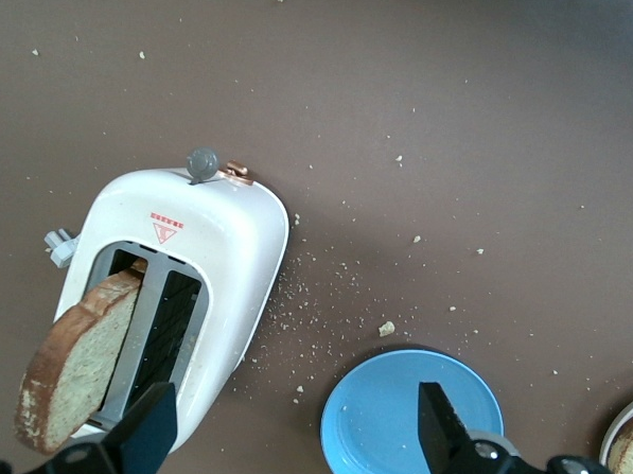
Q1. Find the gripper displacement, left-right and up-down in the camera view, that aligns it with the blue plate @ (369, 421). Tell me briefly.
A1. The move is 6.1cm right and 17.6cm down.

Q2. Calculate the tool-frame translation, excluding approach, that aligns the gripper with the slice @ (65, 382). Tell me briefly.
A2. The gripper should go 14.5cm left and 3.2cm down.

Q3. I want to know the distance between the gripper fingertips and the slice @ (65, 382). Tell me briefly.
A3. The slice @ (65, 382) is 16.7cm away.

